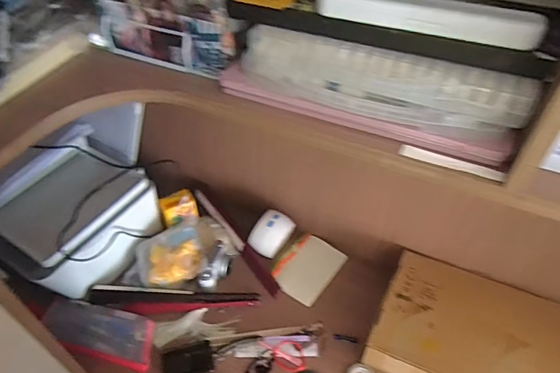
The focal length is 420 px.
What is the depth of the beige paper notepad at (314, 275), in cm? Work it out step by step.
Edge pixels: (326, 242), (286, 295)
Real span ≈ 13.9 cm
Span in pixels = √((326 - 286)² + (295 - 242)²) = 66 px
Distance = focal length × real span / span in pixels = 420 × 13.9 / 66 = 88.5 cm
